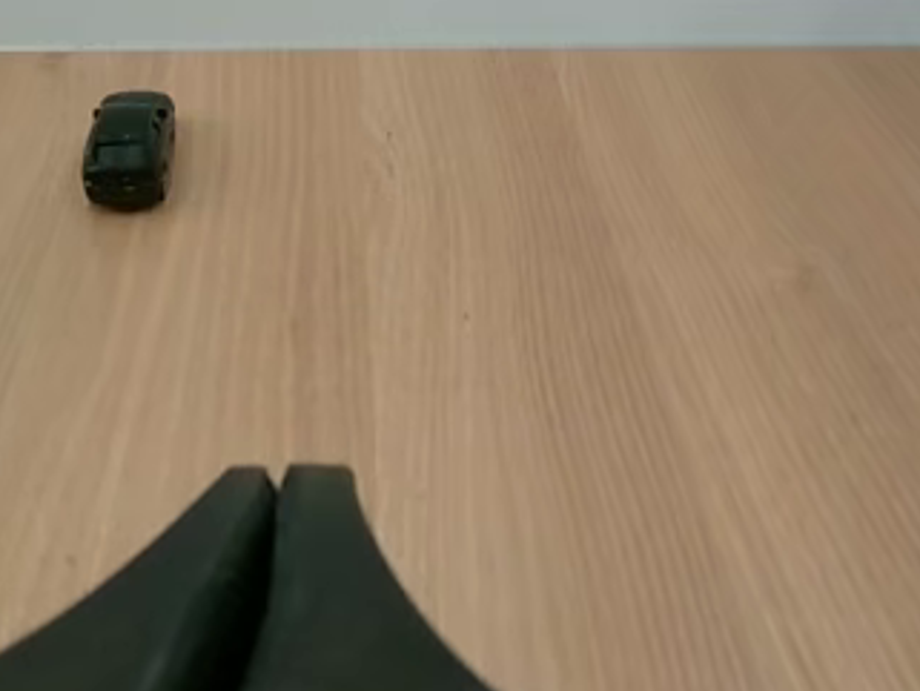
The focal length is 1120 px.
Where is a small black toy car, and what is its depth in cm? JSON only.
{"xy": [133, 121], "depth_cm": 39.4}
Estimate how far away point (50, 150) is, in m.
0.415
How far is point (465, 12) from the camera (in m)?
0.482
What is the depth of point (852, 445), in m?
0.301
